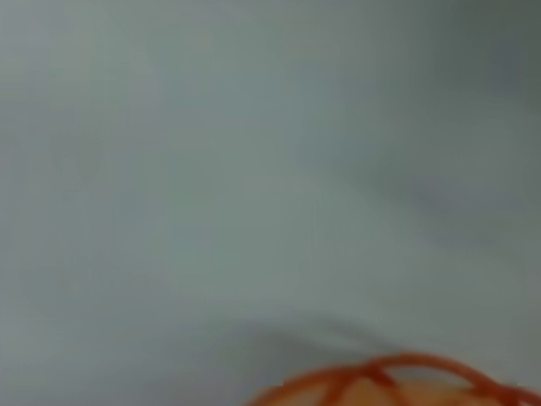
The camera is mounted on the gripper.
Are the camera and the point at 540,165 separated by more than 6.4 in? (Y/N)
Y

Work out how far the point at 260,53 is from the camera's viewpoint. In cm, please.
About 39.6 cm

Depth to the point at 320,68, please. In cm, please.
About 39.5 cm

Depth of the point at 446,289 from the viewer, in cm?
About 35.0 cm

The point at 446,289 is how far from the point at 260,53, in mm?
About 108 mm

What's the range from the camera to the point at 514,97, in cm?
About 39.7 cm

